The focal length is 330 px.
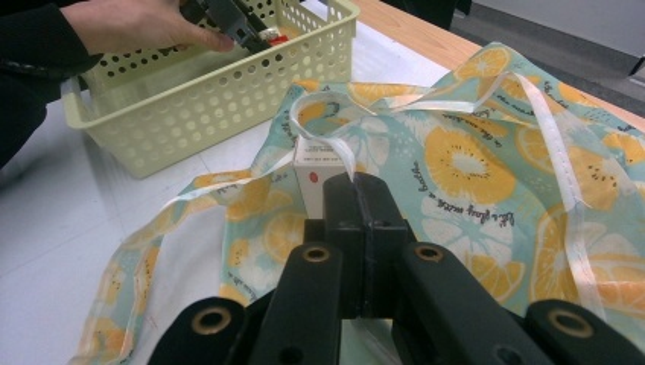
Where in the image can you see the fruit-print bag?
(470, 175)

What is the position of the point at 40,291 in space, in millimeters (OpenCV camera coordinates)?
(-235, 91, 274)

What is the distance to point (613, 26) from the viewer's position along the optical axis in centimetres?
127.2

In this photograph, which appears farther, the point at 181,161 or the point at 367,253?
the point at 181,161

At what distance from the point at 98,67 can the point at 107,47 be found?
117 millimetres

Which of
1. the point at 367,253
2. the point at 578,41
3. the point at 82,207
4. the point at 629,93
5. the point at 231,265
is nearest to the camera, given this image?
the point at 367,253

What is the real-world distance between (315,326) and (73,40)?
0.385m

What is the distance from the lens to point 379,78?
411 millimetres

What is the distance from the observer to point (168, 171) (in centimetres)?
34.4

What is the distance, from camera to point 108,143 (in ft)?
0.960

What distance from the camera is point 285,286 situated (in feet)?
0.204

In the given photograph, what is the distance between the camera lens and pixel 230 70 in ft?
1.002

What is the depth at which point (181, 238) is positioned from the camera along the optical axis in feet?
0.951

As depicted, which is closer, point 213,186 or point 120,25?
point 213,186

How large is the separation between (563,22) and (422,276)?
1.817 metres

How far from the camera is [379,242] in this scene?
0.264 feet

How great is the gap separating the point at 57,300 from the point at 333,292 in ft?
1.016

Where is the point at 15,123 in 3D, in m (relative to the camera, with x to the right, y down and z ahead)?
(-0.292, -0.056, 0.314)
